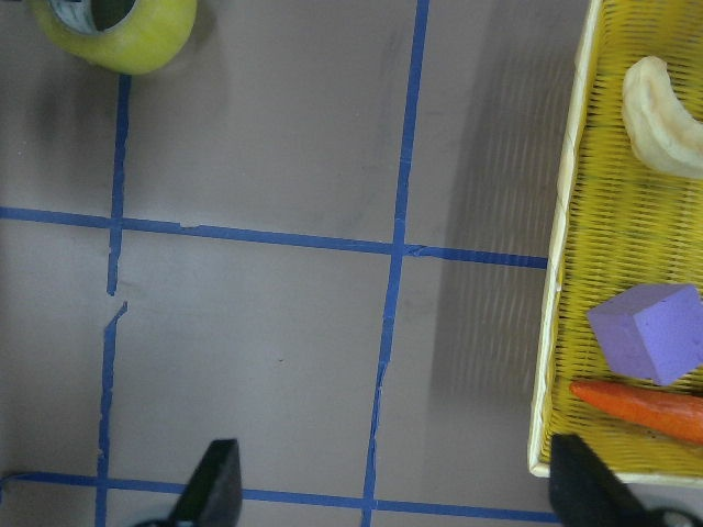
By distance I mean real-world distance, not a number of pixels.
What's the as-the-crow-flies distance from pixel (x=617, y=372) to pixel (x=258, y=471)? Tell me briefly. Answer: Estimated: 13.0 in.
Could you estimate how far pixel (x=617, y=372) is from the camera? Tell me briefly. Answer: Maybe 17.2 in.
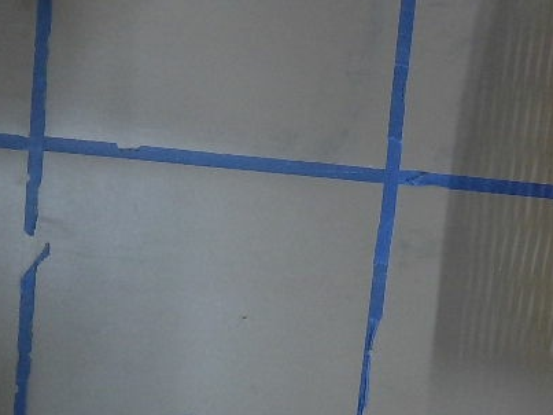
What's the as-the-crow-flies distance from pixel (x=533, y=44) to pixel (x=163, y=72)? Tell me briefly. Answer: Estimated: 10.0 in.
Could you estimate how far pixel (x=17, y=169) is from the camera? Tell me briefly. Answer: Maybe 18.0 in.
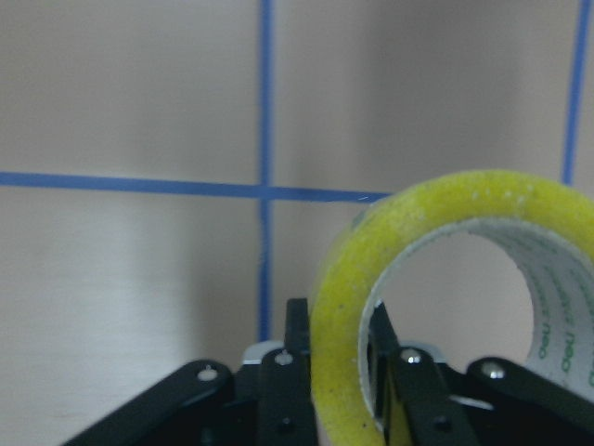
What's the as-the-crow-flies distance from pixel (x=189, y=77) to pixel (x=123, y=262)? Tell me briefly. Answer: Estimated: 5.5 in.
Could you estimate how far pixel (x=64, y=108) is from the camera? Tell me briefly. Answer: Maybe 11.7 in.
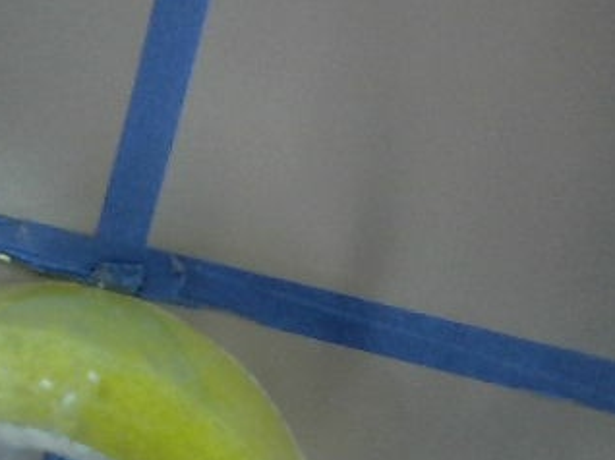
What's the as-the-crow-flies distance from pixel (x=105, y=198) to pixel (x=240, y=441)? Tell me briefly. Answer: Estimated: 2.6 in.
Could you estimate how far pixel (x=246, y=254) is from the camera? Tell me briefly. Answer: Maybe 7.0 in.
